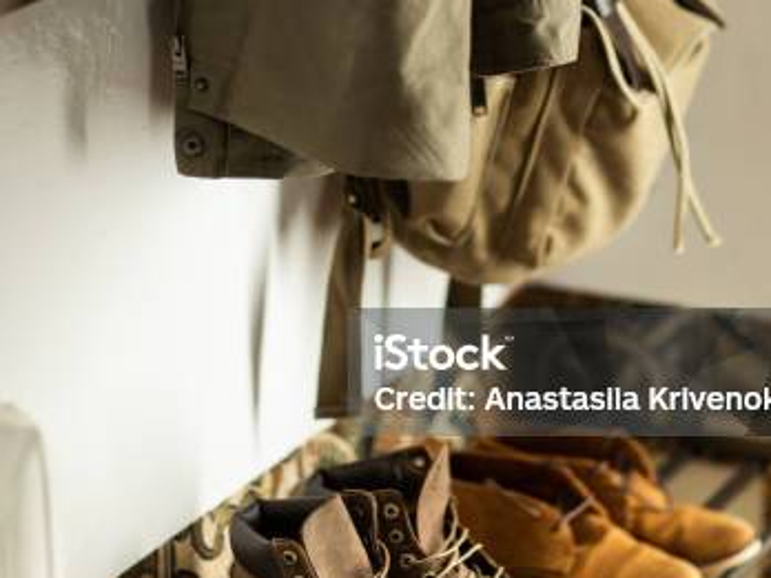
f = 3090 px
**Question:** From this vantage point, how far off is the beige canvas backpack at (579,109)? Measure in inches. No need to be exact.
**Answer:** about 99 inches

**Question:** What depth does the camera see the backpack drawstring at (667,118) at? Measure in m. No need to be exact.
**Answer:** about 2.56 meters

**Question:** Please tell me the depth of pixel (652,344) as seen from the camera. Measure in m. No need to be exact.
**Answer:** about 2.95 meters

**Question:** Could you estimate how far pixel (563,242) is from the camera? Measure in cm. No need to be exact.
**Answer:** about 257 centimeters

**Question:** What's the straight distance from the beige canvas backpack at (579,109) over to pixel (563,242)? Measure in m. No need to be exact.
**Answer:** about 0.13 meters

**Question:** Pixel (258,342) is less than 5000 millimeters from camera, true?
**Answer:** yes

